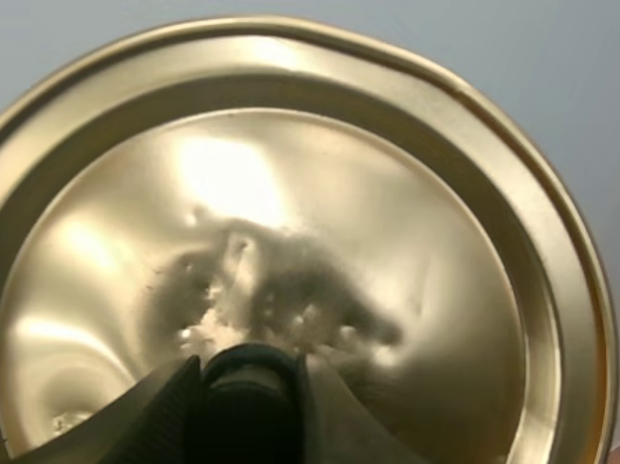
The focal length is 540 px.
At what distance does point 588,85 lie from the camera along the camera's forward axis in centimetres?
35.7

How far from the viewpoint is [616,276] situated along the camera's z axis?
447 mm

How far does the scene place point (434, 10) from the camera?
321 mm

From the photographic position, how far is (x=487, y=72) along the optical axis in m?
0.333

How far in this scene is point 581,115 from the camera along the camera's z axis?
366 mm

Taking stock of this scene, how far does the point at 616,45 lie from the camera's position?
35.0 centimetres

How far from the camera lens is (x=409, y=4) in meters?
0.326

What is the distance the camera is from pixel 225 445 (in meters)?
0.109
